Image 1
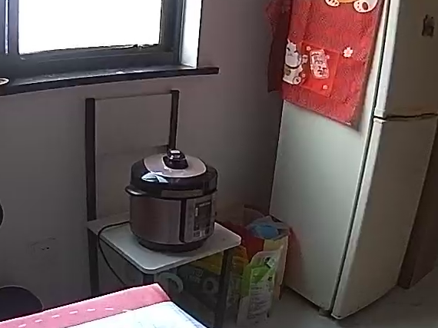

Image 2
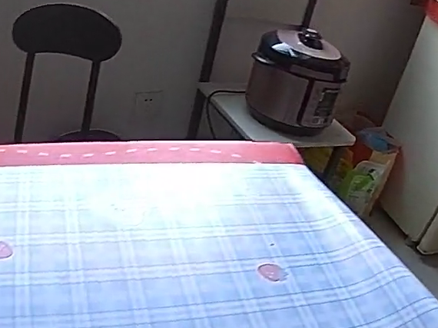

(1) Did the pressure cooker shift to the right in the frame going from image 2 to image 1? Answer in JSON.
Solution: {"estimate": "no"}
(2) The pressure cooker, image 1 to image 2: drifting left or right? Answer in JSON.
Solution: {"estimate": "right"}
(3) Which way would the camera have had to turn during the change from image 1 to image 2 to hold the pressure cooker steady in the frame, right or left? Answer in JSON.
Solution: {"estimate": "right"}
